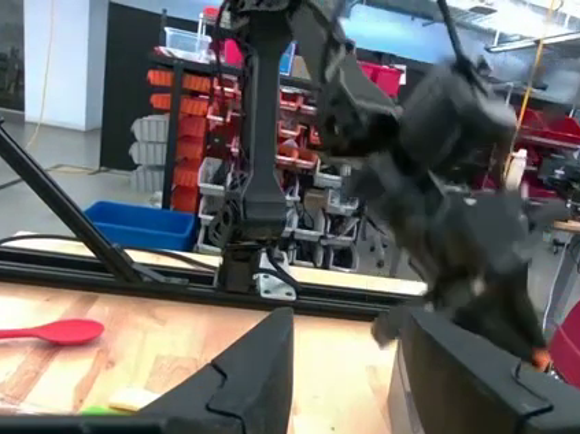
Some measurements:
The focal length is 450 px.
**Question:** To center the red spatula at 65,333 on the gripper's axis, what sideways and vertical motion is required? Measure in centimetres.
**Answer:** Left 25.8 cm, down 18.5 cm.

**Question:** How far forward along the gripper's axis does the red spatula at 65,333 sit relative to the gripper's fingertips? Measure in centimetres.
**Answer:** 30.0 cm.

